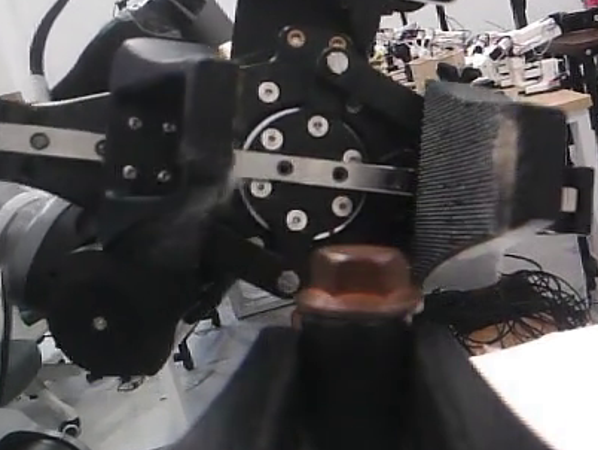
depth to the spot at pixel (311, 315): 4.3 in
distance from the spot at pixel (146, 127) to the spot at pixel (506, 373): 20.9 in
closer: the spot at pixel (252, 443) or the spot at pixel (146, 127): the spot at pixel (252, 443)
the spot at pixel (311, 315) / the spot at pixel (519, 444) distance: 1.4 in
